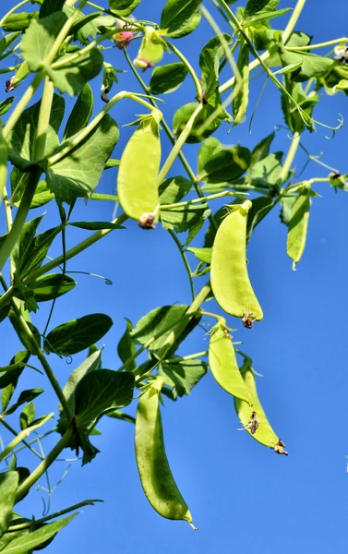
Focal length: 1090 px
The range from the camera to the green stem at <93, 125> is 515 mm.
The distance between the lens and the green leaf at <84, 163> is 545 mm.
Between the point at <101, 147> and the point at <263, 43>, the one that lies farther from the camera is the point at <263, 43>.
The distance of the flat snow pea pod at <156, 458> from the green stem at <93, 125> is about 179 mm.
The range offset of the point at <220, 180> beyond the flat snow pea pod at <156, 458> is 97 mm.
